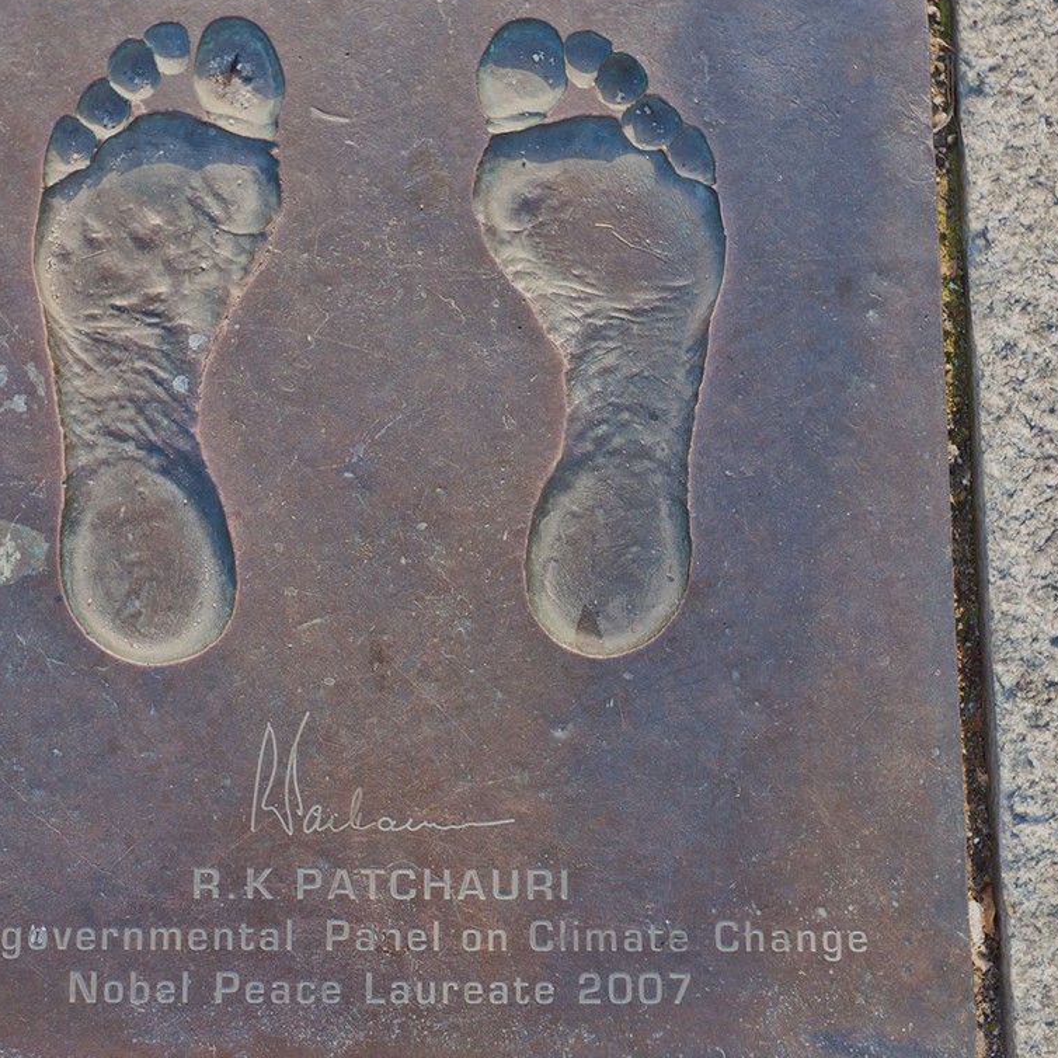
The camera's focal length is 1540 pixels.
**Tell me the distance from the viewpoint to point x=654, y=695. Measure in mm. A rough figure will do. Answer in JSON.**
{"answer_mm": 589}

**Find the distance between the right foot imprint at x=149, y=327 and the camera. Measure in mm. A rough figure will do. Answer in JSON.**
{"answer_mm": 594}

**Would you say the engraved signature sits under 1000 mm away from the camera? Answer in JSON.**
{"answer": true}

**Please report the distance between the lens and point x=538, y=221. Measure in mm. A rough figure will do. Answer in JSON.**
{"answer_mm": 604}

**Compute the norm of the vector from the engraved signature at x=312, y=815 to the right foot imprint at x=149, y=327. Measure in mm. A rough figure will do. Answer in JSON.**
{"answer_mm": 198}

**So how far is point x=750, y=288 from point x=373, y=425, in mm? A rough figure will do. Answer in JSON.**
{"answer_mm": 158}

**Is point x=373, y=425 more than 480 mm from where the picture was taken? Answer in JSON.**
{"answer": true}

